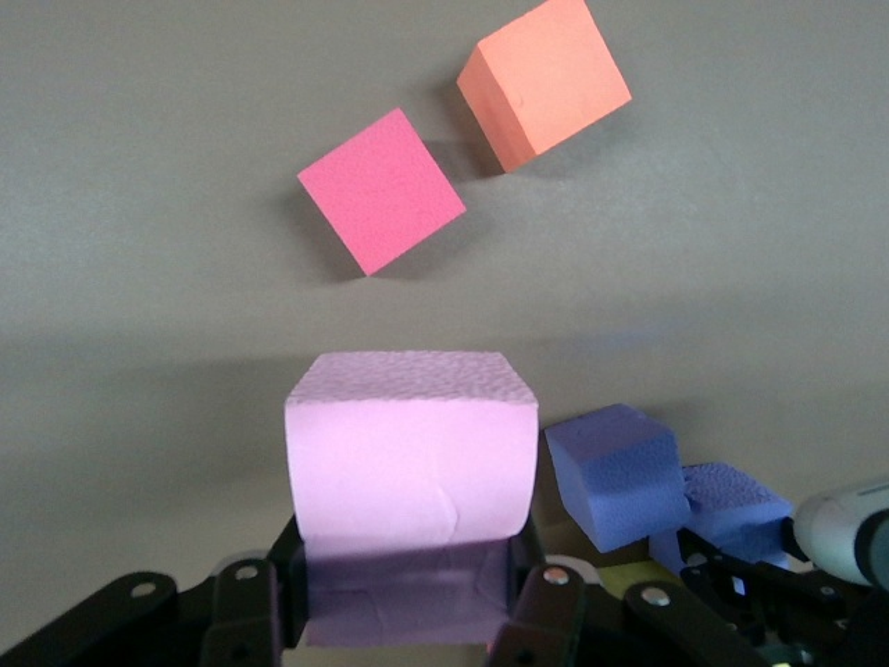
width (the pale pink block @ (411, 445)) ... 5.9 cm
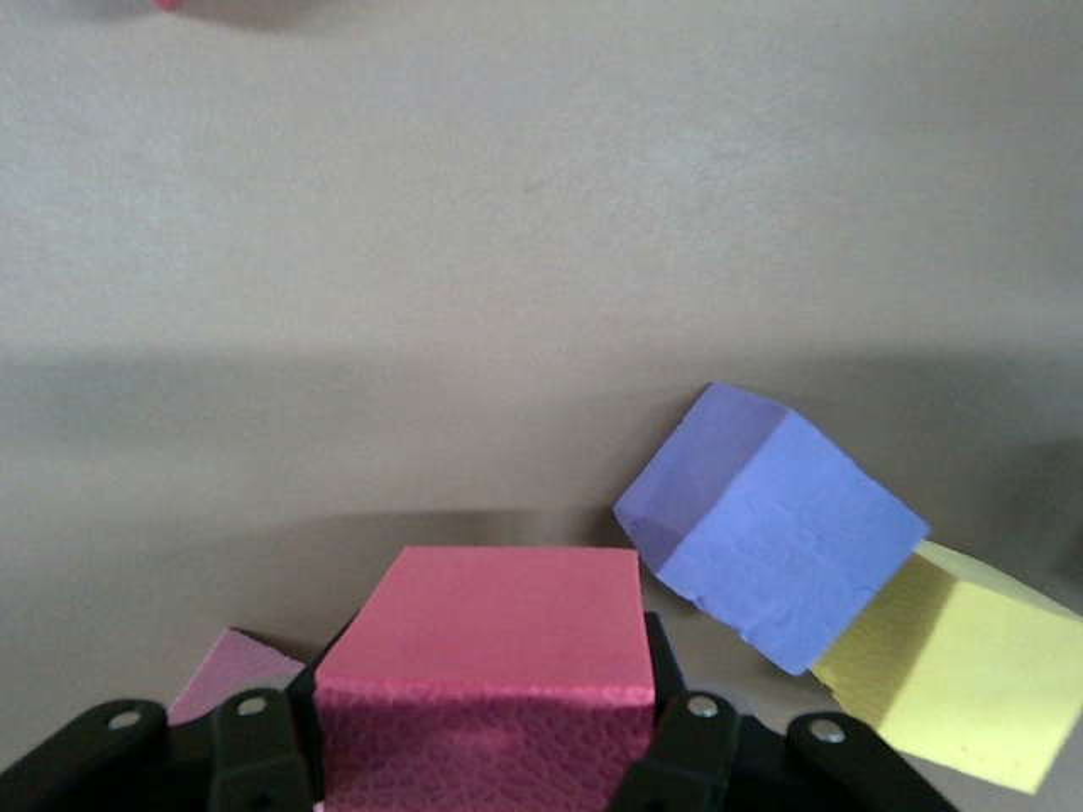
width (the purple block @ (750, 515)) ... 7.9 cm
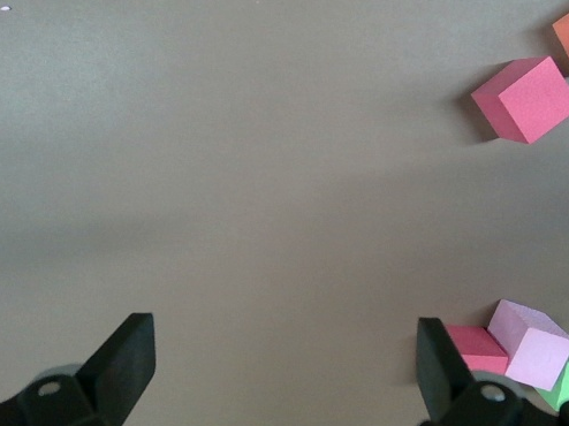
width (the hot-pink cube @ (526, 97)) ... 8.1 cm
